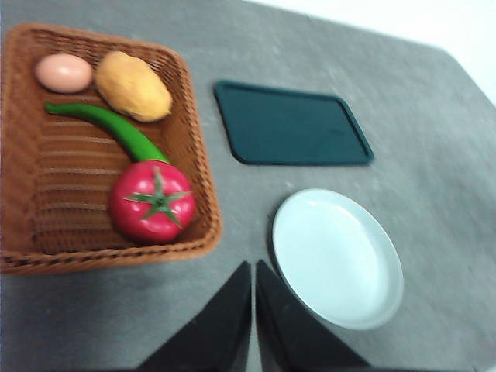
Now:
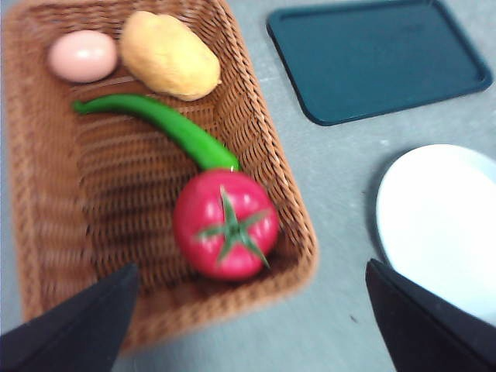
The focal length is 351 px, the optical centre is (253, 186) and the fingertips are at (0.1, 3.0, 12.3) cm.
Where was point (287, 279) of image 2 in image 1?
[194, 245]
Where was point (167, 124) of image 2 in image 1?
[120, 129]
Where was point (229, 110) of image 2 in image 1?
[173, 134]
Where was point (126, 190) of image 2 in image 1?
[74, 174]
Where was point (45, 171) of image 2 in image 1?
[12, 142]
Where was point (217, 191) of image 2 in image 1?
[150, 173]
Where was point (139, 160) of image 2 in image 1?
[90, 155]
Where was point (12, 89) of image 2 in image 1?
[4, 77]
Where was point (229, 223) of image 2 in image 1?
[156, 196]
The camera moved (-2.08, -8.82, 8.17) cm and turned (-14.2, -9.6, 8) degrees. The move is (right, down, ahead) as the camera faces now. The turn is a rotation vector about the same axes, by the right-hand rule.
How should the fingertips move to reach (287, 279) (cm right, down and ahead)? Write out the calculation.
In image 1: (194, 245)
Lens distortion: small
Corrected for the turn = (194, 245) rotated by (14.2, 9.6, -8) degrees = (256, 161)
Shift in y = 161 - 279 = -118 px
Pixels from centre = 161 - 186 = -25 px
Depth = (focal length · move down - pixels from centre · move ahead) / shift = (351 · (-8.82) - (-25) · 8.17) / (-118) = (-3095.82 - (-204.25)) / (-118) = -2891.57 / (-118) = 24.5 cm
Right of the camera = (x - centre x) · depth / focal length = (287 - 253) · 24.5 / 351 = 2.4 cm
Down from the camera = (y - centre y) · depth / focal length = (279 - 186) · 24.5 / 351 = 6.5 cm
From the fingertips = (right, down, depth) - fingertips = (2.4, 6.5, 24.5) - (0.1, 3.0, 12.3) = (2.3, 3.5, 12.2) cm
Between the fingers? no
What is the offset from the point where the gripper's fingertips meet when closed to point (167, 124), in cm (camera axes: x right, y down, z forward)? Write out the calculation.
In image 1: (120, 129)
Lens distortion: small
Corrected for the turn = (120, 129) rotated by (14.2, 9.6, -8) degrees = (165, 56)
Shift in y = 56 - 124 = -68 px
Pixels from centre = 56 - 186 = -130 px
Depth = (focal length · move down - pixels from centre · move ahead) / shift = (351 · (-8.82) - (-130) · 8.17) / (-68) = (-3095.82 - (-1062.1)) / (-68) = -2033.72 / (-68) = 29.9 cm
Right of the camera = (x - centre x) · depth / focal length = (167 - 253) · 29.9 / 351 = -7.3 cm
Down from the camera = (y - centre y) · depth / focal length = (124 - 186) · 29.9 / 351 = -5.3 cm
From the fingertips = (right, down, depth) - fingertips = (-7.3, -5.3, 29.9) - (0.1, 3.0, 12.3) = (-7.4, -8.3, 17.6) cm
Between the fingers? no
